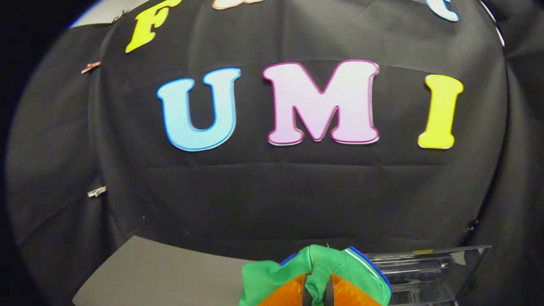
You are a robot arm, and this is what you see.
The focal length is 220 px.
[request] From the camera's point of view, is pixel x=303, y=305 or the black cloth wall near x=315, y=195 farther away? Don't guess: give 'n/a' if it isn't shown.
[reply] the black cloth wall near x=315, y=195
